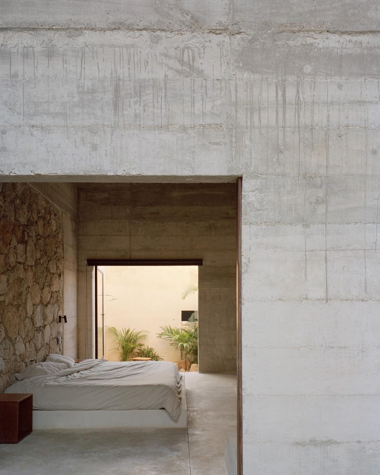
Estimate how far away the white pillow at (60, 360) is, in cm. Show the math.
Edge pixels: (47, 356), (74, 364)
True size: about 36.5 cm
Size in pixels = sqrt((74 - 47)^2 + (364 - 356)^2) = 28 px
Focal length: about 480 px
Distance = focal length * true size / size in pixels = 480 * 36.5 / 28 = 625.7 cm
